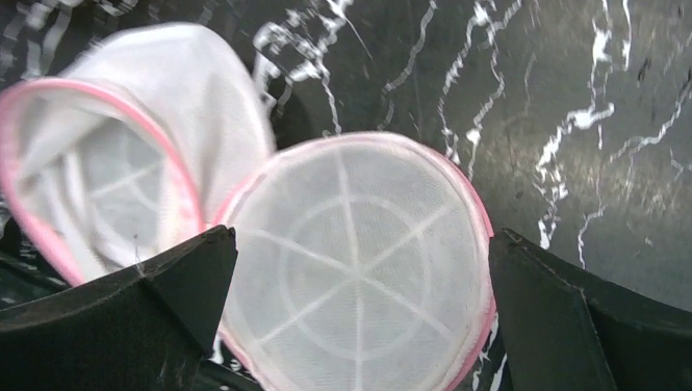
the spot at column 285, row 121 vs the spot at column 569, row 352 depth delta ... 20.0 centimetres
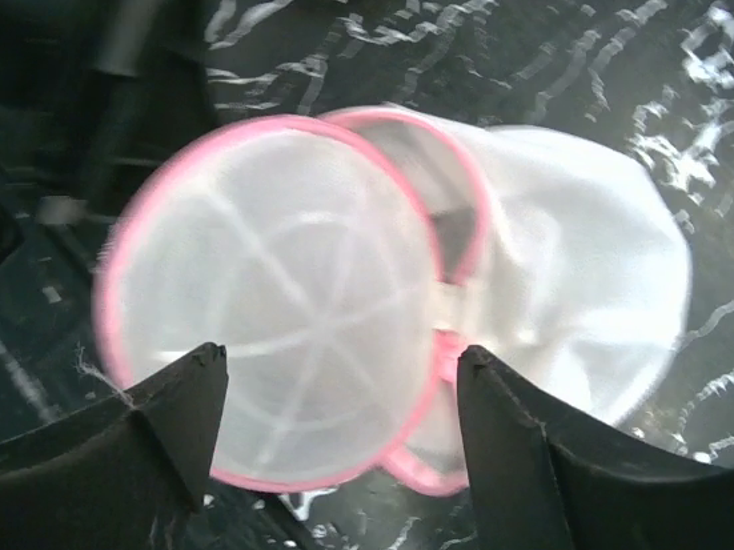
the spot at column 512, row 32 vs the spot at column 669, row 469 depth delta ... 24.8 centimetres
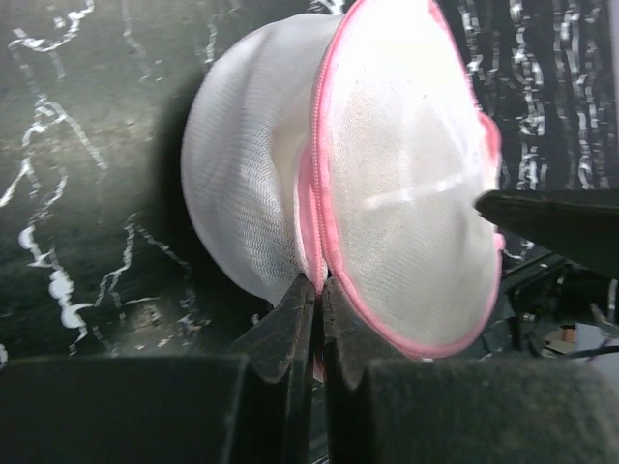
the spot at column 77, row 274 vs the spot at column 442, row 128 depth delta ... 3.7 centimetres
